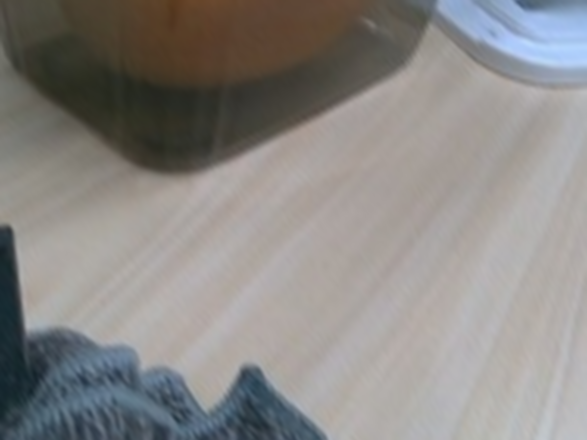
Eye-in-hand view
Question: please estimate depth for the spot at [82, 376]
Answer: 0.142 metres

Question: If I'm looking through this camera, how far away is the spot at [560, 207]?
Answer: 0.302 metres

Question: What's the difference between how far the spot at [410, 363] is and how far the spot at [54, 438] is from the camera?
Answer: 0.092 metres

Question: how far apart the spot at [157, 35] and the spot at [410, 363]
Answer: 0.141 metres

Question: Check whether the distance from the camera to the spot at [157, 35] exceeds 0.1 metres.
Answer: yes

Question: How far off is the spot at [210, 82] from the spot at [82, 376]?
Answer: 0.139 metres

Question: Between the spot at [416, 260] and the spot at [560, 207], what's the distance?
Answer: 0.084 metres

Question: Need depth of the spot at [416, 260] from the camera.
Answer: 0.261 metres

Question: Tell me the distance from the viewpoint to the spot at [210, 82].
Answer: 0.252 metres

